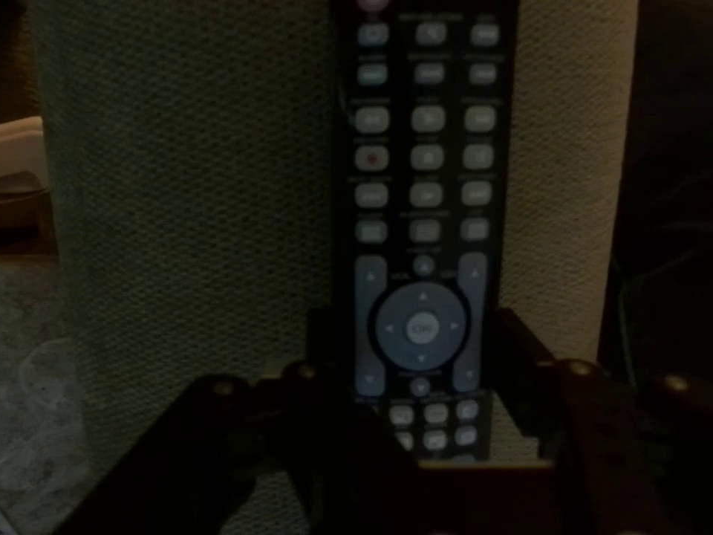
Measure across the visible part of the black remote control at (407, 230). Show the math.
True span ≈ 4.6 cm
Edge pixels: (333, 230), (502, 230)
Span in the image = 502 - 333 = 169 px
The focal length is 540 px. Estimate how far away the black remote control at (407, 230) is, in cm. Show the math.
Distance from the camera = focal length · true span / span in the image = 540 · 4.6 / 169 = 14.7 cm
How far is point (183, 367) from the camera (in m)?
0.20
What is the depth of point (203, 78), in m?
0.17
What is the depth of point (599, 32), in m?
0.19
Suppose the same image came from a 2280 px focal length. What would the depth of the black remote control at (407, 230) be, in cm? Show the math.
Distance from the camera = focal length · true span / span in the image = 2280 · 4.6 / 169 = 62.1 cm
